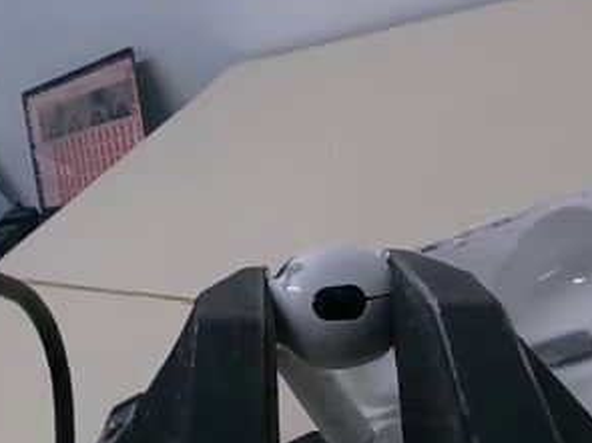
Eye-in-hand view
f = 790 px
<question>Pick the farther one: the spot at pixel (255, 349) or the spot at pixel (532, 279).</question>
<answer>the spot at pixel (532, 279)</answer>
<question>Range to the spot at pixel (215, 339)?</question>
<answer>7.8 centimetres</answer>
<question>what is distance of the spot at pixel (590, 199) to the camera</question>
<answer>10.6 centimetres</answer>
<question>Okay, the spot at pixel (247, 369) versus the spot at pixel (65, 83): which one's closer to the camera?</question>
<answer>the spot at pixel (247, 369)</answer>
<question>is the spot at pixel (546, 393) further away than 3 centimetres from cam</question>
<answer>yes</answer>
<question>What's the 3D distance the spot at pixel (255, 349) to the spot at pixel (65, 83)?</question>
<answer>108.1 centimetres</answer>
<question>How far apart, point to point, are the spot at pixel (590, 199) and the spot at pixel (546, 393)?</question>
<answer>4.1 centimetres</answer>
